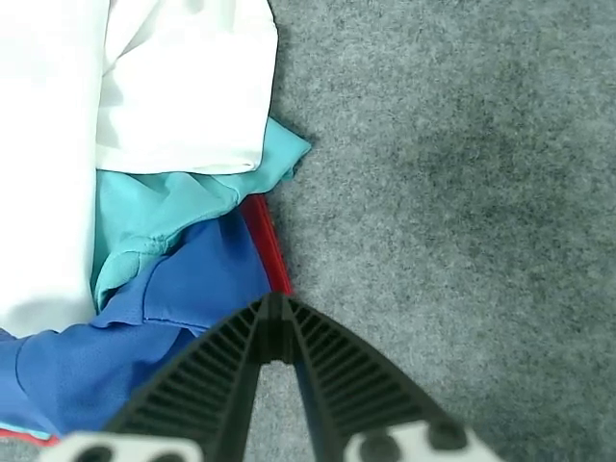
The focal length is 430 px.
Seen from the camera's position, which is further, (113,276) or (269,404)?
(269,404)

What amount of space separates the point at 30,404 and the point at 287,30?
0.240m

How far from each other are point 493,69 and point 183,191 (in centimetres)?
18.9

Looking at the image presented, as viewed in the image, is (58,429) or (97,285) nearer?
(58,429)

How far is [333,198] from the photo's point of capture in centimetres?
26.4

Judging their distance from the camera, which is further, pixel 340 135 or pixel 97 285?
pixel 340 135

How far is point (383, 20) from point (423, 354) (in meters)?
0.200

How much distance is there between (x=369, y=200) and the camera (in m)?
0.261

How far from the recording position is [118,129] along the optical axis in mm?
243

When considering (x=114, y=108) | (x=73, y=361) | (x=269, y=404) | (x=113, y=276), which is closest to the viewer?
(x=73, y=361)

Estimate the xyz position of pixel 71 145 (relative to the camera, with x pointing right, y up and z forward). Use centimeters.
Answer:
(-12.7, 4.7, 23.7)

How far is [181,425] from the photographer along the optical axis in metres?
0.081

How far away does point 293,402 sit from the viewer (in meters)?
0.264

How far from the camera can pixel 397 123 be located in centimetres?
25.9

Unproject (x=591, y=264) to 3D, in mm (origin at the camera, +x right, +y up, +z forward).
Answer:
(159, -18, 243)

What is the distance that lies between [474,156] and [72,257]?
240 mm

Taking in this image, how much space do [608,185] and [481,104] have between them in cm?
8.3

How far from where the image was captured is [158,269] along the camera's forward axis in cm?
20.0

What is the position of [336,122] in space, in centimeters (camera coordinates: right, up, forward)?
(1.8, 6.7, 26.4)

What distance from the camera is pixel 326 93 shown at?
265 millimetres

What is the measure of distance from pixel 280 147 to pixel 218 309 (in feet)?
0.326

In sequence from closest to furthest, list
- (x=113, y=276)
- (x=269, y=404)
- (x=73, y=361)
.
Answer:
(x=73, y=361), (x=113, y=276), (x=269, y=404)

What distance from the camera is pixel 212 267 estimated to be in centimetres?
21.1
